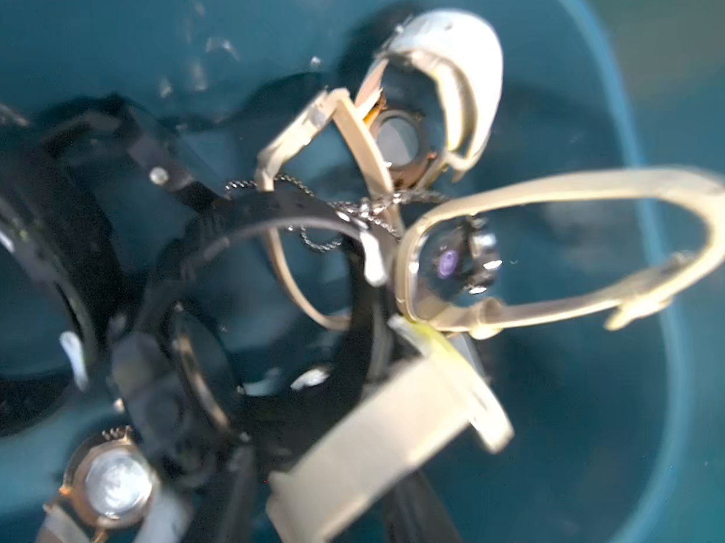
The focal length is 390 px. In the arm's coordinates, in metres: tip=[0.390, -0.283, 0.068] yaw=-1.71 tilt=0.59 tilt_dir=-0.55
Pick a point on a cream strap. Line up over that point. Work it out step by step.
Cream strap: at (685, 266)
Going straight down, the gripper lands at: (282, 377)
Offset right in the picture ~ 0.080 m
Offset up in the picture ~ 0.040 m
Picture right, in the arm's axes = (cos(yaw), sin(yaw)) = (cos(-1.71), sin(-1.71)) = (-0.139, -0.990)
Picture up, in the arm's axes = (-sin(yaw), cos(yaw)) = (0.990, -0.139)
Move = offset right * picture right + offset up * picture up = 0.080 * (-0.139, -0.990) + 0.040 * (0.990, -0.139) = (0.028, -0.085) m
Goal = tip + move = (0.390, -0.283) + (0.028, -0.085) = (0.418, -0.368) m
Length of the move = sqrt(0.028**2 + (-0.085)**2) = 0.089 m
Lined up before the move (within 0.02 m)? 0.089 >= 0.02, so no
